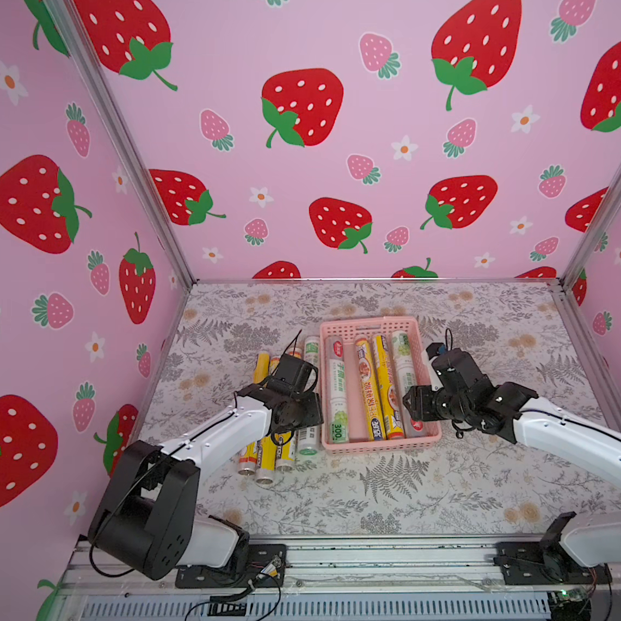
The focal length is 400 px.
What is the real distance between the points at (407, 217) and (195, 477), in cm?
87.1
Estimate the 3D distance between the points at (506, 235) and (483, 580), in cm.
86.2
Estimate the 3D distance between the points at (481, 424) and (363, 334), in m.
0.51
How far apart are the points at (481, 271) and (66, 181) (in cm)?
107.9
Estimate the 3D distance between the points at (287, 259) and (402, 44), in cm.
63.8
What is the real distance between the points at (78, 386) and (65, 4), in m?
0.70
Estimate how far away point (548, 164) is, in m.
1.00
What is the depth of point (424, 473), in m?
0.87
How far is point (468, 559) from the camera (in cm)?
77.4
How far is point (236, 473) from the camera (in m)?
0.86
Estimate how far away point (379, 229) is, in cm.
113.9
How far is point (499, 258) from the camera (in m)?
1.22
